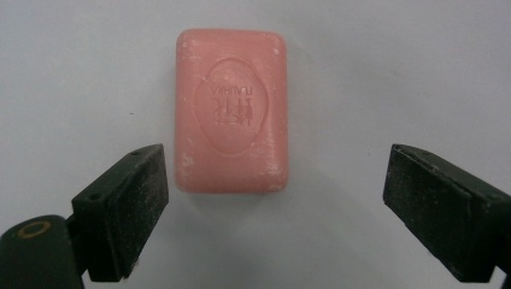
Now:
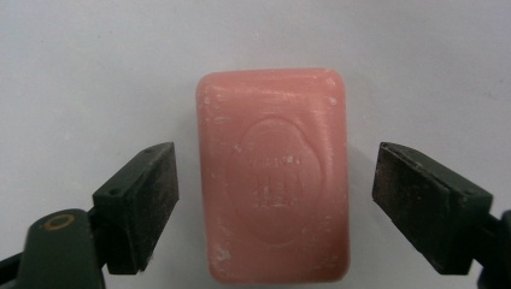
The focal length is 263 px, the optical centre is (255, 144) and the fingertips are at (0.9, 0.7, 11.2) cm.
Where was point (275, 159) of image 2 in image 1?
[232, 89]
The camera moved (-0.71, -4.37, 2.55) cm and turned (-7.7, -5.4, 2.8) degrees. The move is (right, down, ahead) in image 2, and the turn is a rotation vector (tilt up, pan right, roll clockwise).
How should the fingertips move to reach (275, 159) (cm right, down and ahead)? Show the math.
Same point in image 1: (232, 89)
Lens distortion: small
Corrected for the turn = (232, 89) rotated by (7.7, 5.4, -2.8) degrees = (253, 52)
Disparity in y = 52 − 159 = -107 px
Pixels from centre = 52 − 144 = -92 px
Depth = (focal length × move down − pixels from centre × move ahead) / disparity = (263 × (-4.37) − (-92) × 2.55) / (-107) = (-1149.31 − (-234.6)) / (-107) = -914.71 / (-107) = 8.5 cm
Right of the camera = (x − centre x) × depth / focal length = (275 − 255) × 8.5 / 263 = 0.6 cm
Down from the camera = (y − centre y) × depth / focal length = (159 − 144) × 8.5 / 263 = 0.5 cm
From the fingertips = (right, down, depth) − fingertips = (0.6, 0.5, 8.5) − (0.9, 0.7, 11.2) = (-0.3, -0.2, -2.7) cm
Between the fingers? maybe
